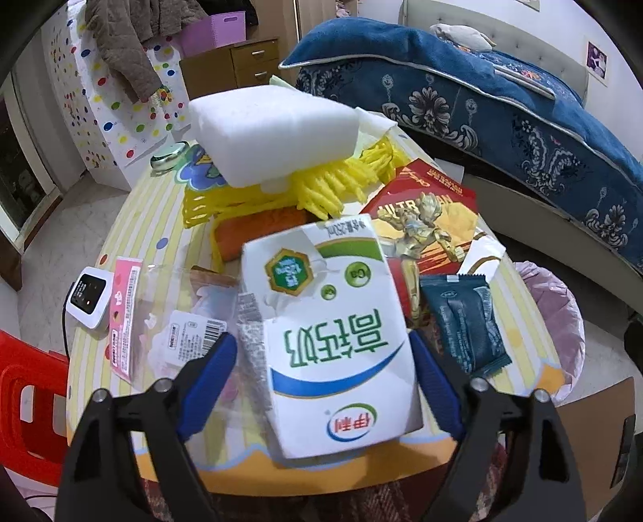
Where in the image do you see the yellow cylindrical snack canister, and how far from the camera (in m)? I'd need a view that shows the yellow cylindrical snack canister, and this one doesn't.
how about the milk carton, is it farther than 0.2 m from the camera no
